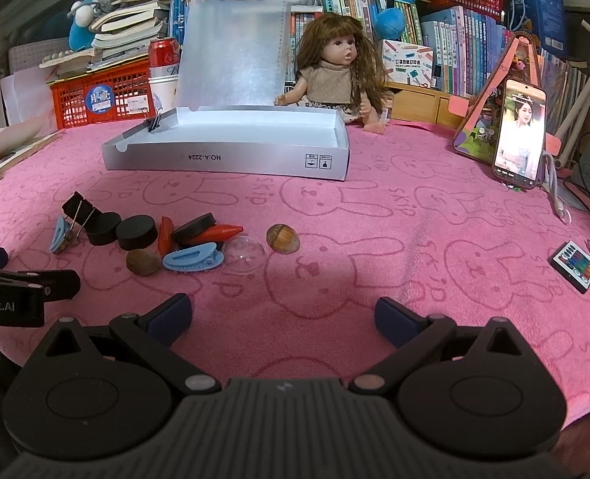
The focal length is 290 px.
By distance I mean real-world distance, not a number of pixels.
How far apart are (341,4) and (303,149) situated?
50.5 cm

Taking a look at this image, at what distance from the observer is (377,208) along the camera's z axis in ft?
0.858

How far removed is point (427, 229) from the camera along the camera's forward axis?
0.238 meters

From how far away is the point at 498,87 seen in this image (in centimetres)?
33.8

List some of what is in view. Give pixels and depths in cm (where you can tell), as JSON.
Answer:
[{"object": "clear plastic dome", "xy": [246, 255]}, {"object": "small binder clip", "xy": [154, 123], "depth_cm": 41.2}, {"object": "small remote", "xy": [572, 266]}, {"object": "doll", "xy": [338, 76], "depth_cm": 48.3}, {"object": "acorn-like nut", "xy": [283, 238], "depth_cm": 19.7}, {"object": "open silver box", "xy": [227, 160], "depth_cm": 29.7}]

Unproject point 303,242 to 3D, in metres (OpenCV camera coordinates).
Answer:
(0.006, 0.002, 0.214)

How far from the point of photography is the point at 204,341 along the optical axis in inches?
5.56

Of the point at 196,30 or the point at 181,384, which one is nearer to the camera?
the point at 181,384

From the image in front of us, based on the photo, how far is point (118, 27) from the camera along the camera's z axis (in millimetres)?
445

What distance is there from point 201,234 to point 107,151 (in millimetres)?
228

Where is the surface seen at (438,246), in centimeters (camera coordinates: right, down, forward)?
(11.9, 0.7, 21.9)

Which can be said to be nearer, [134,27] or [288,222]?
[288,222]

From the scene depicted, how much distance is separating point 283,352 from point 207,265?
0.075 m

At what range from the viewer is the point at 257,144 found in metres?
0.286

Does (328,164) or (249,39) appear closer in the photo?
(328,164)

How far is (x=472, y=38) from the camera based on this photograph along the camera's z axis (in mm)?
472

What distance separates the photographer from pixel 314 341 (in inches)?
5.77

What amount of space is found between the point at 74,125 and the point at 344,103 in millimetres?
727
